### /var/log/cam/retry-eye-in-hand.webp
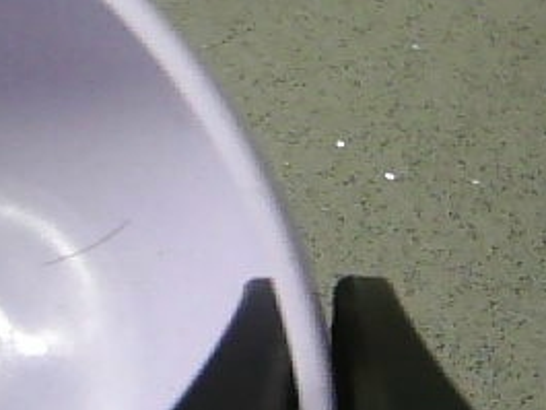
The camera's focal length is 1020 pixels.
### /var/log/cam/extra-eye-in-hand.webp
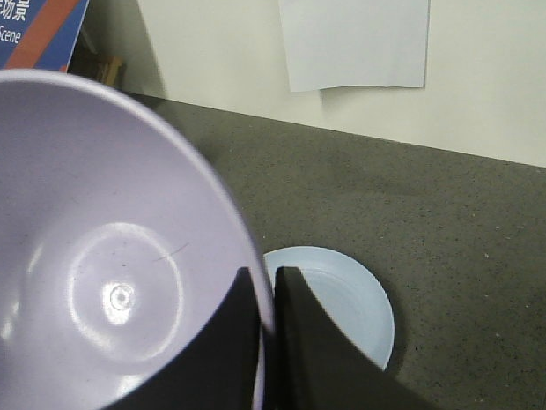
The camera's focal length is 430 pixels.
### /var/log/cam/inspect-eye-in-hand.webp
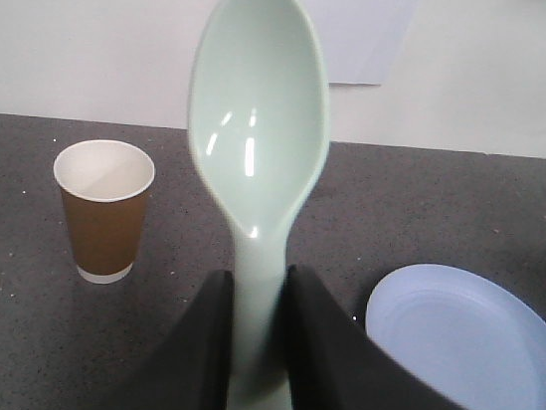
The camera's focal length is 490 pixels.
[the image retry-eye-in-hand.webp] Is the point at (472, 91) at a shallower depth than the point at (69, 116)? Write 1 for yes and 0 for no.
0
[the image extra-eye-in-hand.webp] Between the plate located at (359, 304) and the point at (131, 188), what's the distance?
42.2 cm
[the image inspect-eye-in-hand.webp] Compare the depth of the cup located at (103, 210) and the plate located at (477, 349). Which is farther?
the plate
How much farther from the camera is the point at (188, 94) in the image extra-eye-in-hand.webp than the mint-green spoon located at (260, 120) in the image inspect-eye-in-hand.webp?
87.1 cm
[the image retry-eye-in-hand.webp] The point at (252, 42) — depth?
72.7 cm
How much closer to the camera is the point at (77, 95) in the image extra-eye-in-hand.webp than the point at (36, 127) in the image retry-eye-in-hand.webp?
3.8 cm
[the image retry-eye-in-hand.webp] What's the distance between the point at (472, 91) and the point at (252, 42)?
17.6 cm
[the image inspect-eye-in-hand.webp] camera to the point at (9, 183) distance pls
58.6 cm
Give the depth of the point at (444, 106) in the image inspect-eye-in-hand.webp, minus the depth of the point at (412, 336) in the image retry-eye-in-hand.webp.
69.5 cm
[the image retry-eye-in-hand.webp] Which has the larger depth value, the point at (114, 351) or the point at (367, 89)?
the point at (367, 89)
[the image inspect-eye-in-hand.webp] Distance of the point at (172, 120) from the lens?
73.4 cm
